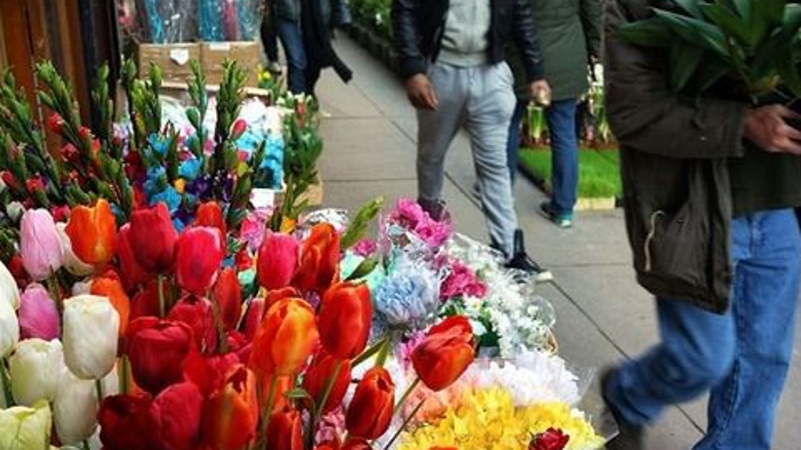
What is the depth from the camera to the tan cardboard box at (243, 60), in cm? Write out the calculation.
Edges: (200, 64), (262, 64)
Physical size across the view ≈ 33.4 cm
Apparent size = 262 − 200 = 62 px
Focal length ≈ 990 px
Distance = focal length × physical size ÷ apparent size = 990 × 33.4 ÷ 62 = 533.3 cm
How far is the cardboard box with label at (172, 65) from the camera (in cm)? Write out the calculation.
Edges: (138, 60), (199, 58)
Physical size across the view ≈ 32.4 cm
Apparent size = √((199 − 138)² + (60 − 58)²) = 61 px
Distance = focal length × physical size ÷ apparent size = 990 × 32.4 ÷ 61 = 525.8 cm
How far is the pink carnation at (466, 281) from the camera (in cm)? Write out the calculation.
Edges: (440, 288), (486, 288)
Physical size across the view ≈ 11.8 cm
Apparent size = 486 − 440 = 46 px
Distance = focal length × physical size ÷ apparent size = 990 × 11.8 ÷ 46 = 254.0 cm
